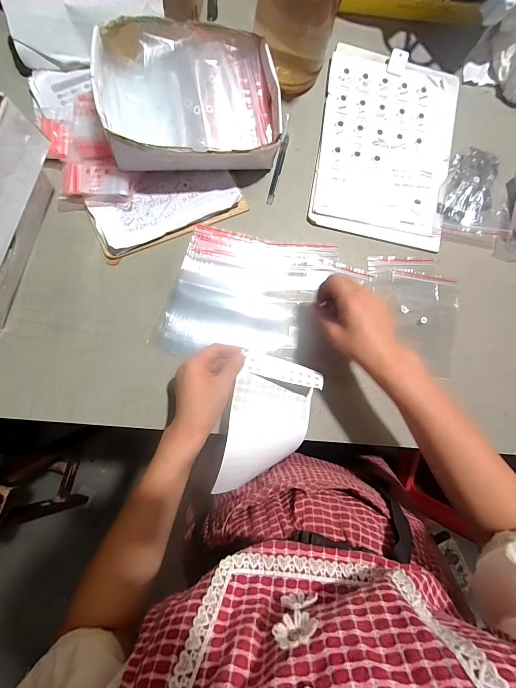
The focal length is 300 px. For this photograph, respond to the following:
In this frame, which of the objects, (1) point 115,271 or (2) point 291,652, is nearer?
(2) point 291,652

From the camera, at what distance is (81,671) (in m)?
0.220

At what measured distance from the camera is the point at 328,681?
15.9cm

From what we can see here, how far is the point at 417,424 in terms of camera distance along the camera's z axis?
0.339 meters

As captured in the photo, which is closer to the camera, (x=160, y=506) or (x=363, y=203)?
(x=160, y=506)

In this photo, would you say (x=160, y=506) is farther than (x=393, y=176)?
No

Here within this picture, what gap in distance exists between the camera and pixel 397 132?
1.657ft

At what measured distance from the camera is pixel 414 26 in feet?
1.722

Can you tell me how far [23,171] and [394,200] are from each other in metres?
0.517

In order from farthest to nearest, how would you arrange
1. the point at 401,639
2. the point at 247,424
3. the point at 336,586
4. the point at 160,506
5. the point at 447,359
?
1. the point at 447,359
2. the point at 247,424
3. the point at 160,506
4. the point at 336,586
5. the point at 401,639

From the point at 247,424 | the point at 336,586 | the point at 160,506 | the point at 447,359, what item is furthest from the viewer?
the point at 447,359

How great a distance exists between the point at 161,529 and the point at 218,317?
0.892 feet

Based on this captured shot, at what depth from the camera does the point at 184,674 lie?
0.600 feet

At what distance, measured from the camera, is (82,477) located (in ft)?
3.662

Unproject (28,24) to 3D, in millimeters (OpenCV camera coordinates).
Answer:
(-307, -426, 395)

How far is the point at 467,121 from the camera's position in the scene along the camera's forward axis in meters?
0.531

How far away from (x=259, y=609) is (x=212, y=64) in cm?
60.3

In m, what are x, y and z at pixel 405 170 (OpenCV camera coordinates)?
(0.249, -0.292, 0.500)

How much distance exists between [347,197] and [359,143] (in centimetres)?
10.0

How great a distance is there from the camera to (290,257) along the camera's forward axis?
0.463 metres

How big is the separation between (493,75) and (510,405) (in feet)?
1.962

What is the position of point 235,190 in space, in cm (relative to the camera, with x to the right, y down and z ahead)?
(-3.4, -23.4, 45.3)

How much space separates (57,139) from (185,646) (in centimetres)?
57.6
